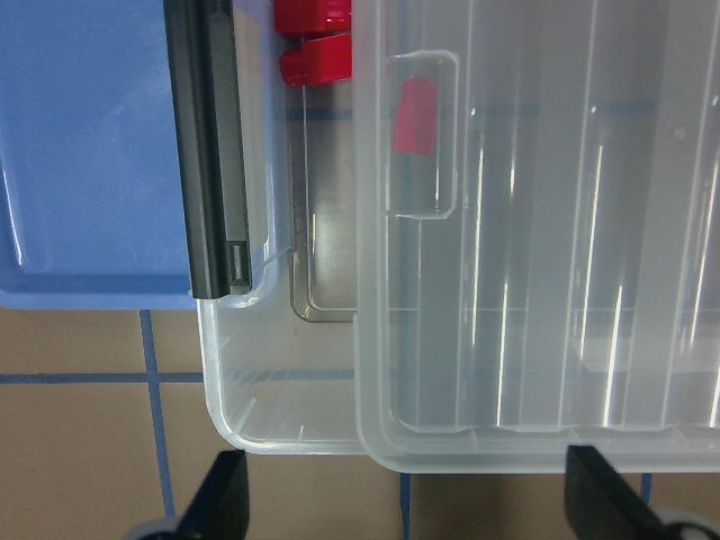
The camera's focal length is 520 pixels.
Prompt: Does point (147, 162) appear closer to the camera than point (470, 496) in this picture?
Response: Yes.

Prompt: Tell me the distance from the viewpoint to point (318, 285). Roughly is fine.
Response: 47cm.

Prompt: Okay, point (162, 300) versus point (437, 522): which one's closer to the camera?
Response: Point (162, 300).

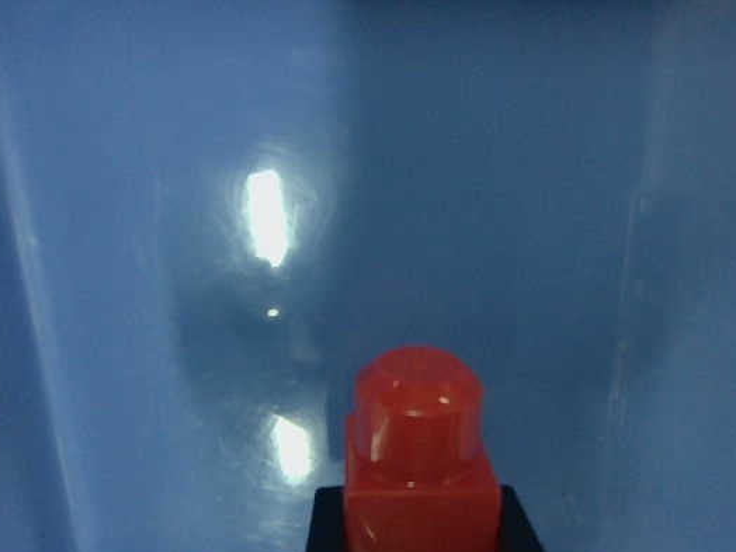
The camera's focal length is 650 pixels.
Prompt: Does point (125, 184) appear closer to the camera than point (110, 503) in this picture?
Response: Yes.

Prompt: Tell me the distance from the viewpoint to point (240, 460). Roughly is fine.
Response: 17cm.

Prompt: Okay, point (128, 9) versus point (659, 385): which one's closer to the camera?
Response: Point (128, 9).

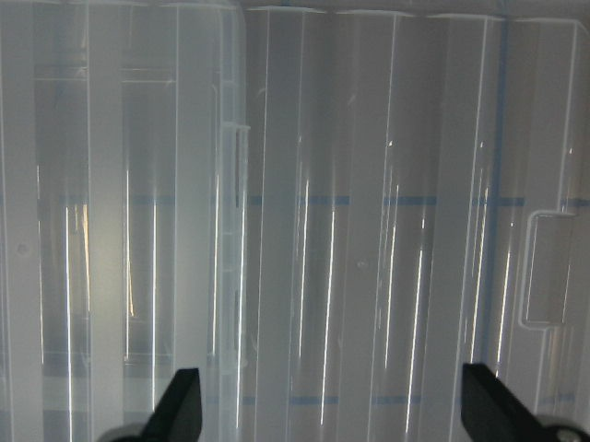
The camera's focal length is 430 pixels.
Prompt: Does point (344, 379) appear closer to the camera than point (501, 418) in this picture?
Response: No.

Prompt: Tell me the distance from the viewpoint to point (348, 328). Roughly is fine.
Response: 36cm.

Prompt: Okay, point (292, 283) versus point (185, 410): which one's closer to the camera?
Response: Point (185, 410).

